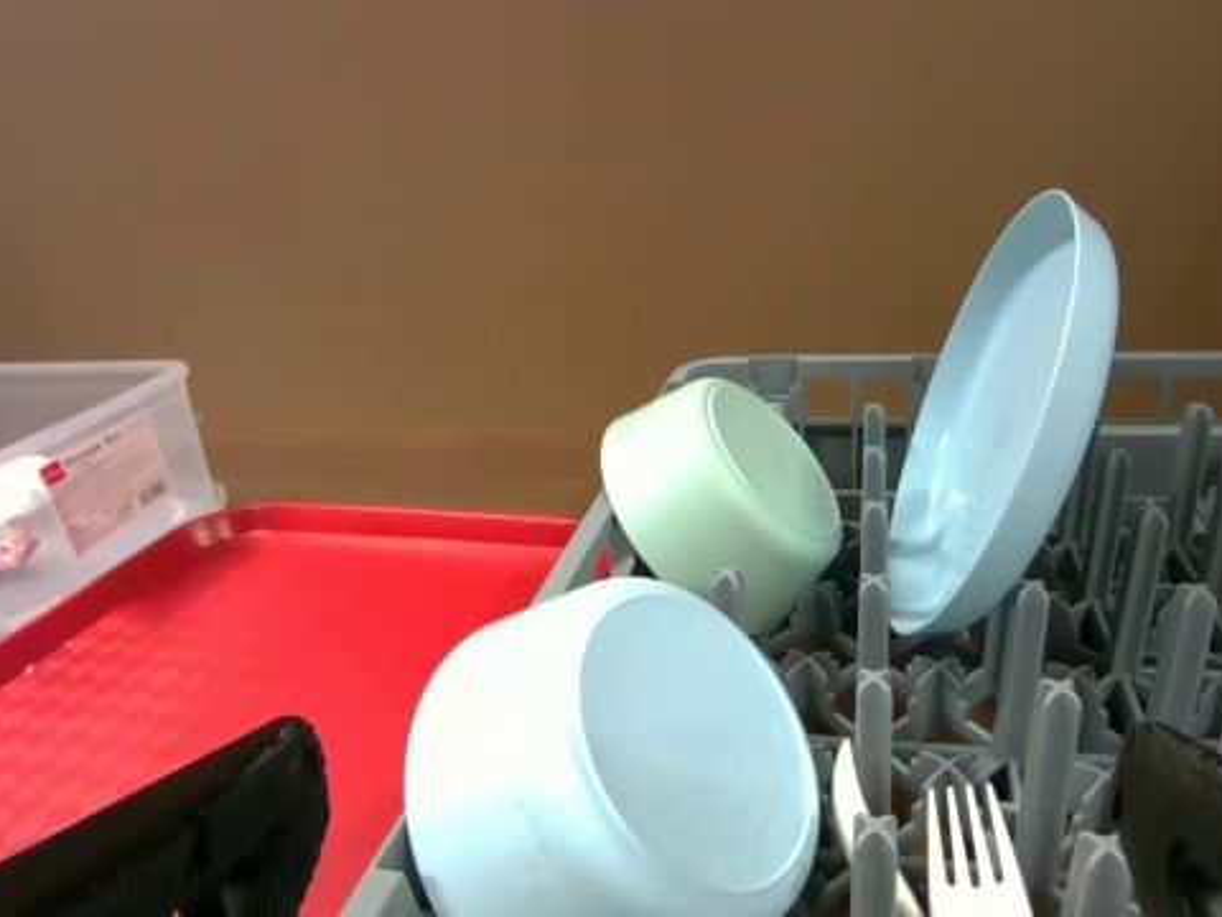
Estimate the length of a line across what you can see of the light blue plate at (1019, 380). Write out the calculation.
Actual size ~ 15.3 cm
Opposite edges: (930, 630), (1083, 209)
Apparent size = sqrt((1083 - 930)**2 + (630 - 209)**2) = 448 px
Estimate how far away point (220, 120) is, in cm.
61.8
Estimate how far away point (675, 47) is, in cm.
53.6
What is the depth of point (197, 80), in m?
0.608
